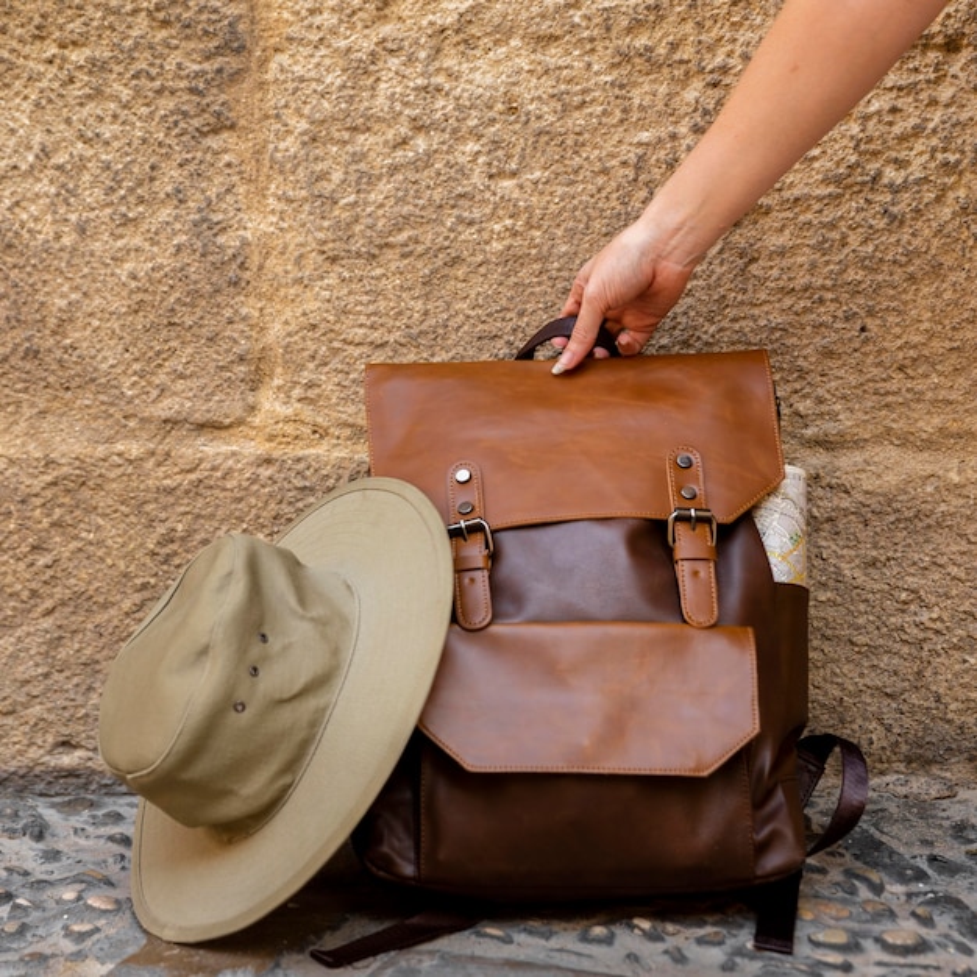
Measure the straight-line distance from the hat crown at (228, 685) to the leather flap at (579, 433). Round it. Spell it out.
thirty-three centimetres

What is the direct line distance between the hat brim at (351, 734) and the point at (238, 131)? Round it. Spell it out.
fifty-five centimetres

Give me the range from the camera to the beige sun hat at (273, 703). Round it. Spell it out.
one hundred eleven centimetres

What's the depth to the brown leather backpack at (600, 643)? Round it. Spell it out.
one hundred fifteen centimetres

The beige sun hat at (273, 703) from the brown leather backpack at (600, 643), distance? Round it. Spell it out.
twenty-three centimetres

